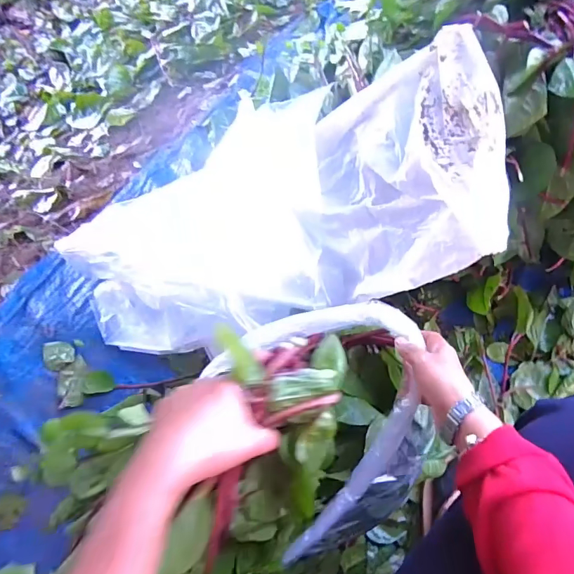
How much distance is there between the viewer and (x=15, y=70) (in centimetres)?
166.7

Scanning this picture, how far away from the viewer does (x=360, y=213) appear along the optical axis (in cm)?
59.4

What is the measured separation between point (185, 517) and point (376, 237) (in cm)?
38.3

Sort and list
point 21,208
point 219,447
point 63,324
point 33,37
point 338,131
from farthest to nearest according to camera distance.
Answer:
1. point 33,37
2. point 21,208
3. point 63,324
4. point 338,131
5. point 219,447

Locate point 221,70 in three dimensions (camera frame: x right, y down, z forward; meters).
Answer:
(-0.138, -0.531, 1.112)

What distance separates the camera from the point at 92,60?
1.380 m

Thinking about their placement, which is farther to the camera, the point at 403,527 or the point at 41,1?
the point at 41,1

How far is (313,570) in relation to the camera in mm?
639

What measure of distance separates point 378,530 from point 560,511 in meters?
0.440

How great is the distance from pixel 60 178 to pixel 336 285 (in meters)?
0.750

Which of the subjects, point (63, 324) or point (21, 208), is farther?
point (21, 208)

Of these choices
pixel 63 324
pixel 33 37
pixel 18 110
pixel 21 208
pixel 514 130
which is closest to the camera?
pixel 514 130

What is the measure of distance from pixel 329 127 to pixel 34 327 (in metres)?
0.600

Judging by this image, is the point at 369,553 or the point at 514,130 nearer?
the point at 514,130

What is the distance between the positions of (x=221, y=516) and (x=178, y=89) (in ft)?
3.421

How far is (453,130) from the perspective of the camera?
0.478 meters

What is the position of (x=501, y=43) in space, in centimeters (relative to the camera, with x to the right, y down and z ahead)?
(26.4, -29.5, 47.8)

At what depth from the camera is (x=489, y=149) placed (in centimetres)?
43.5

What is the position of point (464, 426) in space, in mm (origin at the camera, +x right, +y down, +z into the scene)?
(159, 123, 351)

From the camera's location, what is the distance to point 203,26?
49.45 inches

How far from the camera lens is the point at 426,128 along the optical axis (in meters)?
0.488

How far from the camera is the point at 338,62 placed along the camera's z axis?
0.697m

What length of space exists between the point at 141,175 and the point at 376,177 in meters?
0.581
